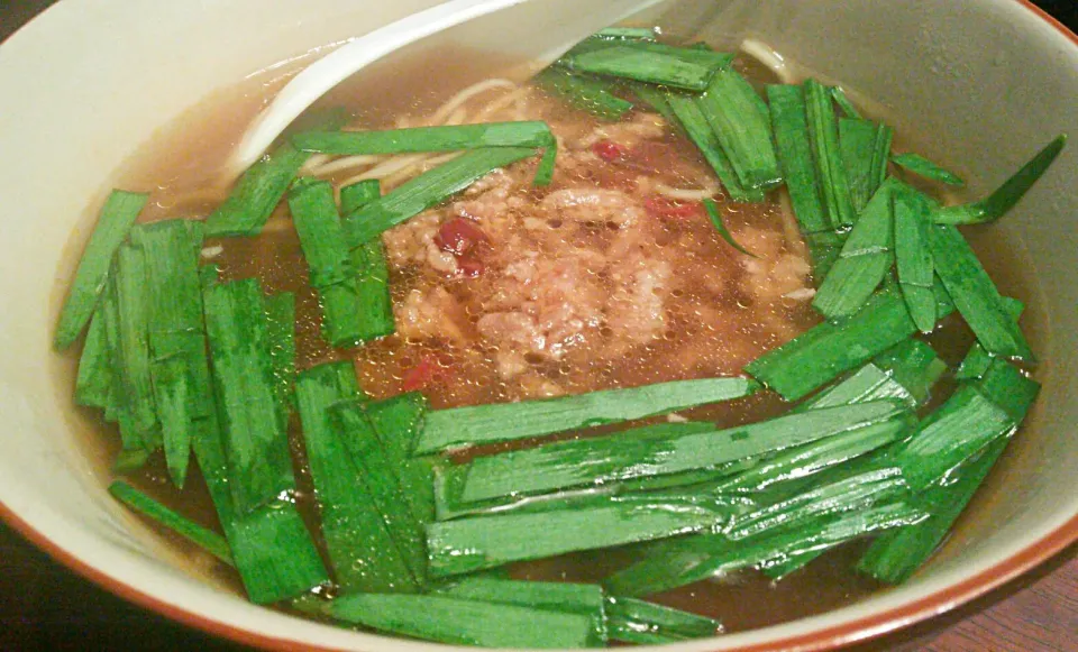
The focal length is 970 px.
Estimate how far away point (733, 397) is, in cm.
16.5
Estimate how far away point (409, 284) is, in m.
0.18
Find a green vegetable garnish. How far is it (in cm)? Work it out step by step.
Location: (664, 451)
Edge pixels: (465, 485), (903, 414)
Size in the image = √((903 - 465)² + (485 - 414)²) = 444 px
Physical size ≈ 7.0 cm
Depth = focal length · physical size / size in the image = 970 · 7.0 / 444 = 15.3 cm
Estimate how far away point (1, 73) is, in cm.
16.6
